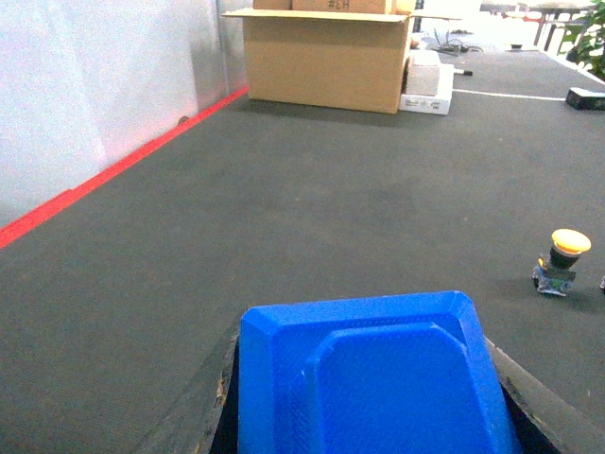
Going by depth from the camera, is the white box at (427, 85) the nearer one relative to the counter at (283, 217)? No
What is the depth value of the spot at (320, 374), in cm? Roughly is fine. 6 cm
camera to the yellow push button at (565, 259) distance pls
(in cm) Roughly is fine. 45 cm
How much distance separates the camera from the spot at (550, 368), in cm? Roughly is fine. 40 cm
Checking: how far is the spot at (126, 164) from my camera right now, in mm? 821 mm
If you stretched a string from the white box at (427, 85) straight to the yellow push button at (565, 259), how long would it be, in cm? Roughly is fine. 80 cm
